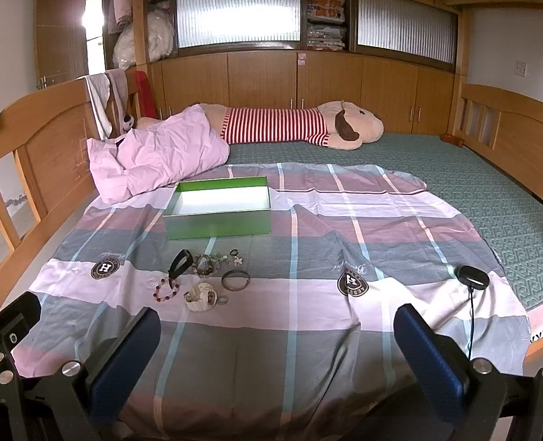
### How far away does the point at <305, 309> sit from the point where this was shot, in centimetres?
51.2 centimetres

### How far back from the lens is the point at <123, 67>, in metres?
1.271 metres

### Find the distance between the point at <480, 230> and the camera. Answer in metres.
0.701 metres

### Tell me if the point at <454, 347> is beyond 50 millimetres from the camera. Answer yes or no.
yes

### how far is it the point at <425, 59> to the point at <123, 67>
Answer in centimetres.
182.3 centimetres

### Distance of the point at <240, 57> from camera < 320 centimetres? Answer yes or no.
yes

